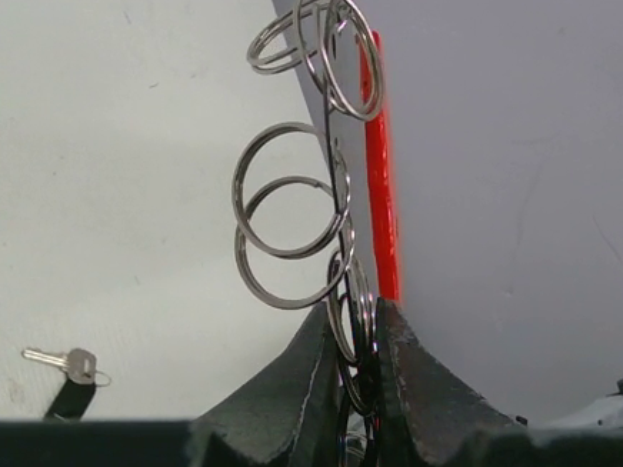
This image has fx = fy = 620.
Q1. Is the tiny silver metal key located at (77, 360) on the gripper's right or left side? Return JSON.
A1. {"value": "left"}

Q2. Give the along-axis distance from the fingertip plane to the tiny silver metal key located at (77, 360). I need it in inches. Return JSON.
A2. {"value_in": 5.0}

